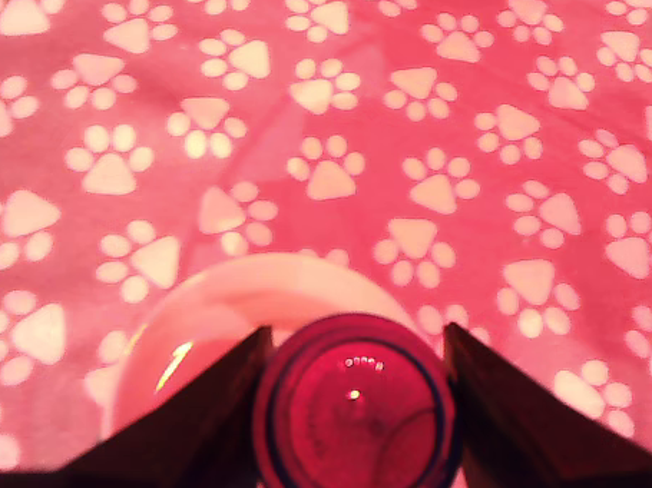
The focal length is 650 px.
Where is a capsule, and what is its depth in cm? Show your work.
Location: (354, 424)
Endpoints: (251, 426), (456, 426)
Size in the image = 456 - 251 = 205 px
Actual size: about 3.3 cm
Distance from the camera = focal length * actual size / size in the image = 650 * 3.3 / 205 = 10.5 cm
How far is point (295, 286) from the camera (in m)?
0.183
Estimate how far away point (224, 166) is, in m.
0.271
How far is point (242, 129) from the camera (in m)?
0.280
